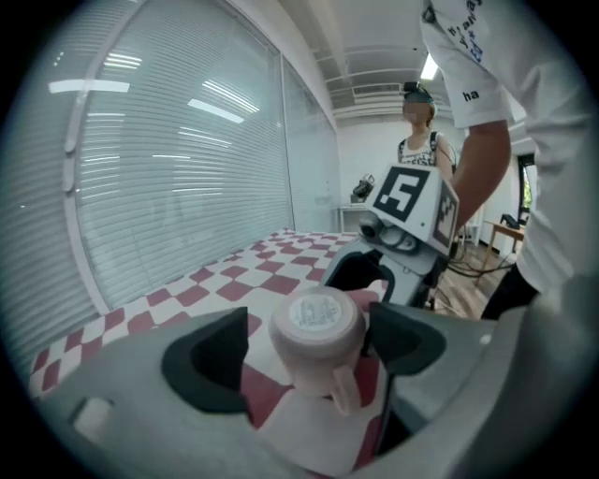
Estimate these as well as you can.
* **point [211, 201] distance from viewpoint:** 18.8 inches.
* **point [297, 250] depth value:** 21.2 inches.
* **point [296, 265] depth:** 16.3 inches.
